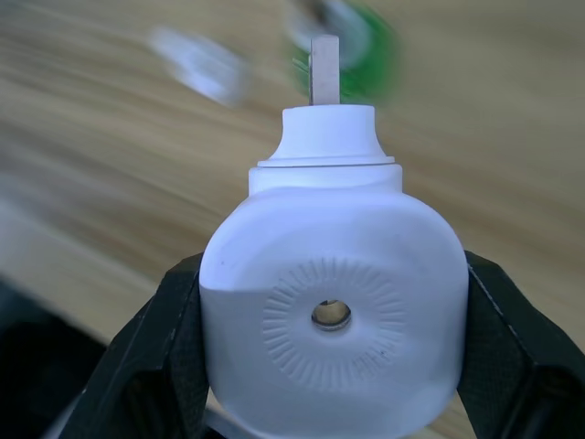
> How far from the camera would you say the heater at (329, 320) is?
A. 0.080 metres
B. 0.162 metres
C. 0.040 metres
A
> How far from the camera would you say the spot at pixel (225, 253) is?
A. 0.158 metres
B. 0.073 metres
B
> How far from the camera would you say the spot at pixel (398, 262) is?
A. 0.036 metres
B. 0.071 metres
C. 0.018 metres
B
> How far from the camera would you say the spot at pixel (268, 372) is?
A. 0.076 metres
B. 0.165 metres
A
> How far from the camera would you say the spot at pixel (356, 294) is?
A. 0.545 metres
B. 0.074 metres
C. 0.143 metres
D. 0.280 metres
B
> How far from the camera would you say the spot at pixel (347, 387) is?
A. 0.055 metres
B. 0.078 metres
B
